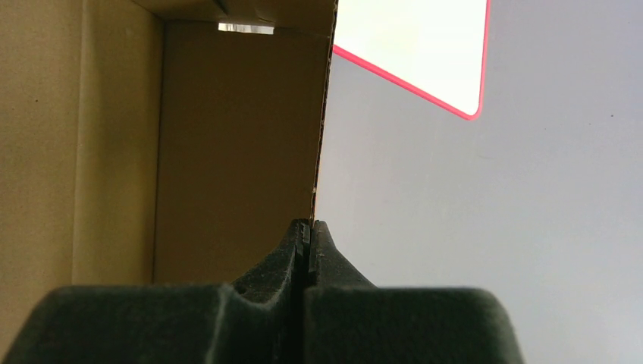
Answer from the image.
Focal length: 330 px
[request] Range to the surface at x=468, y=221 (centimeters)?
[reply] Around 59.8 centimeters
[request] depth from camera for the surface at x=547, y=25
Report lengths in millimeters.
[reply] Around 500 millimeters
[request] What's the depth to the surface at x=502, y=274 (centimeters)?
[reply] Around 61.0 centimeters
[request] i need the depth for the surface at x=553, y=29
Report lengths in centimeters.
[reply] Around 50.1 centimeters
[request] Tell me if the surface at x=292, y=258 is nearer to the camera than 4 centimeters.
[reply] No
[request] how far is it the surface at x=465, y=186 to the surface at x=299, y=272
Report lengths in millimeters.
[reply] Around 562 millimeters
